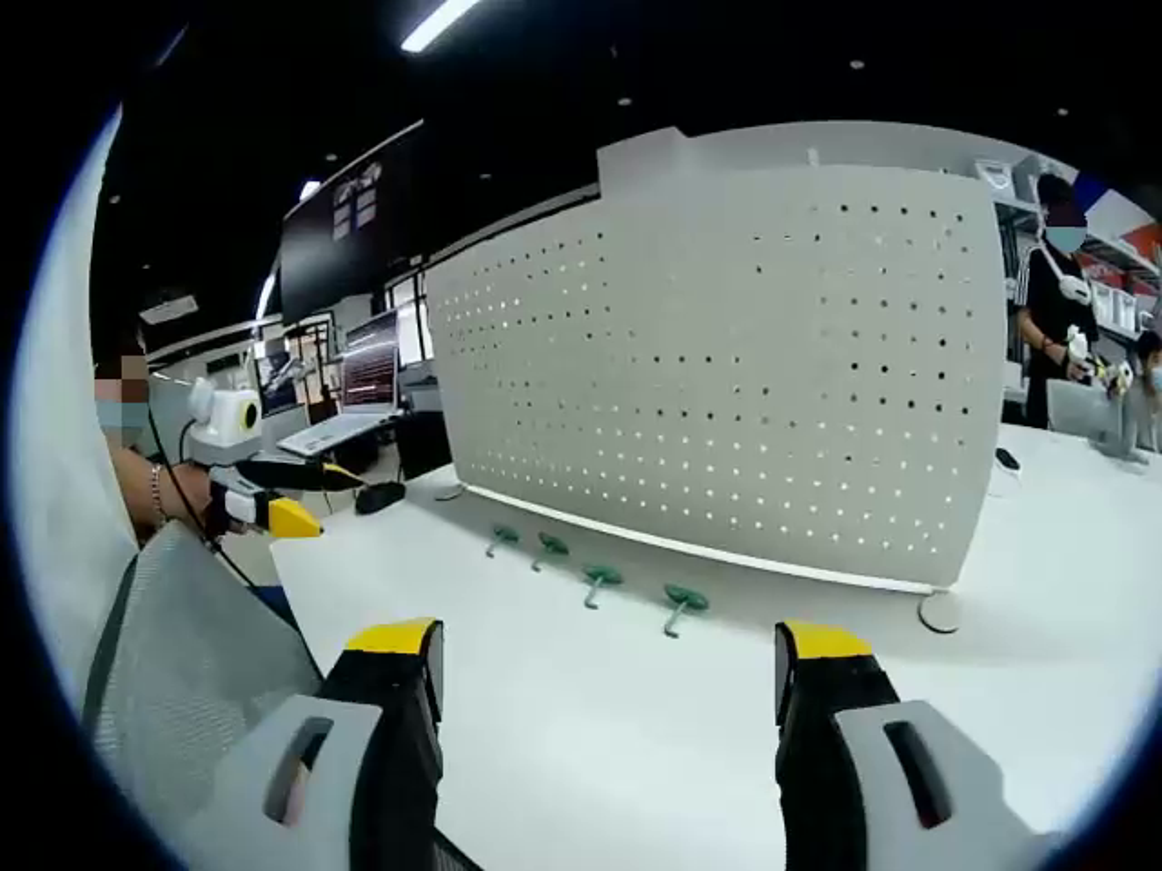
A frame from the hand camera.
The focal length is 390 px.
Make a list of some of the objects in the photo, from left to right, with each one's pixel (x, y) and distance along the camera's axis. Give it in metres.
wall-mounted black screen: [360, 229]; 0.634 m
laptop: [369, 362]; 0.838 m
black computer mouse: [374, 498]; 0.576 m
green hook: [552, 547]; 0.429 m
green hook: [598, 576]; 0.367 m
green hook: [683, 597]; 0.316 m
white pegboard: [801, 365]; 0.279 m

